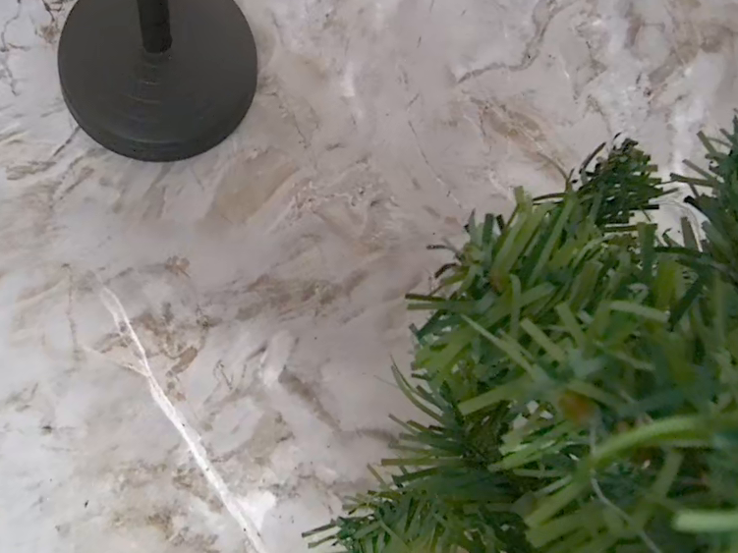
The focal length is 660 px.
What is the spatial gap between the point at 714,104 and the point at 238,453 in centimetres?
35.7

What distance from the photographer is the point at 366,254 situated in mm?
376

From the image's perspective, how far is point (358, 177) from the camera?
0.39 m

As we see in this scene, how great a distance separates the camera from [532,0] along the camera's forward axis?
45.9 centimetres

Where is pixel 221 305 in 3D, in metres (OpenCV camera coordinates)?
(-0.081, 0.016, 0.346)

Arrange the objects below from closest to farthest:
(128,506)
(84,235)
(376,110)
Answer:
(128,506) → (84,235) → (376,110)

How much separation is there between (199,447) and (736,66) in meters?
0.40

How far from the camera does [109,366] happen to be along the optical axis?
32.2 cm

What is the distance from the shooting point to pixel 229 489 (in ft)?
1.04

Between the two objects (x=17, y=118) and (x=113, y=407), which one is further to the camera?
(x=17, y=118)

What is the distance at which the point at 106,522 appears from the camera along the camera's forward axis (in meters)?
0.30

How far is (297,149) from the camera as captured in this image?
0.39 metres

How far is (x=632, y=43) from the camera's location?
1.529 ft

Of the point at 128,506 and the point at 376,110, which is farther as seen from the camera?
the point at 376,110

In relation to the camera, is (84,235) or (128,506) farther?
(84,235)

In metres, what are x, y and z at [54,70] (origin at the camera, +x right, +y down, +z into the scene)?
(-0.184, -0.112, 0.365)

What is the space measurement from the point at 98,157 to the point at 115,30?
0.07m

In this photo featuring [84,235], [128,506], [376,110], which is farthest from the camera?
[376,110]

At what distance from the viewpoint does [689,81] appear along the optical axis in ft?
1.53

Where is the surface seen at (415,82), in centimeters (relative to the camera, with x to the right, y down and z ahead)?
(2.3, -10.7, 41.9)

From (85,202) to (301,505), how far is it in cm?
19.1

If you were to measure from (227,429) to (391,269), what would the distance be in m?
0.12

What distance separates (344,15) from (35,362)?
0.878ft
